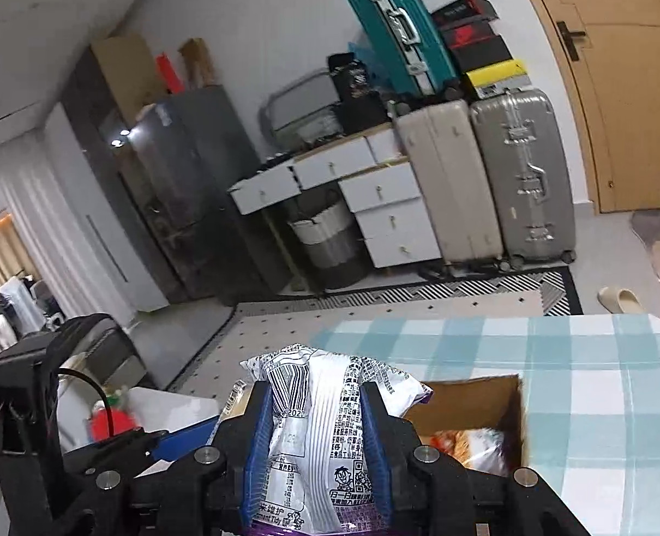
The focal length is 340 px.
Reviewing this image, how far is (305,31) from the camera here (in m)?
1.766

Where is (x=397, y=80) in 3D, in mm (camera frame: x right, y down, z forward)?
(325, -904, 1397)

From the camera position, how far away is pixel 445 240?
168.8 centimetres

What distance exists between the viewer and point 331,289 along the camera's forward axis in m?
2.142

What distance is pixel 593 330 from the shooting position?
1.454ft

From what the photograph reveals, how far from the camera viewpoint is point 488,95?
1.288 m

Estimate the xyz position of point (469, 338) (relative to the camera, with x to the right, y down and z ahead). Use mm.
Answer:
(258, 124, 570)

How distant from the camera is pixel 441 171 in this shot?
59.24 inches

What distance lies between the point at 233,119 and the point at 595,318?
2437 mm

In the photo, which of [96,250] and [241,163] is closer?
[241,163]

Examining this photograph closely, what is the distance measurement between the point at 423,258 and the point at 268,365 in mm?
1778

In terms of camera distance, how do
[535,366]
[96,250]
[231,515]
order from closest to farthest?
[231,515] → [535,366] → [96,250]

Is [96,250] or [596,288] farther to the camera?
[96,250]

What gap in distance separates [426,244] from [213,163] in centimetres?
144.2

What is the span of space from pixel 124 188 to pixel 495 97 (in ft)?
9.517

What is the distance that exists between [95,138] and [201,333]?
208.7 centimetres

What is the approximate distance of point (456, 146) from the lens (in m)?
1.403

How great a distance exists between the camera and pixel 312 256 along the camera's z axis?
210.0 cm

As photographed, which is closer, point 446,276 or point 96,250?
point 446,276

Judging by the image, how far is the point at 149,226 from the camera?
8.812 ft

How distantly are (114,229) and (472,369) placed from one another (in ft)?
11.364

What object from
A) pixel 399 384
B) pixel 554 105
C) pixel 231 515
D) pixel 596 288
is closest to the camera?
pixel 231 515

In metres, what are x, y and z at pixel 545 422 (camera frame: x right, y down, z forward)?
(0.304, 0.202, 0.356)
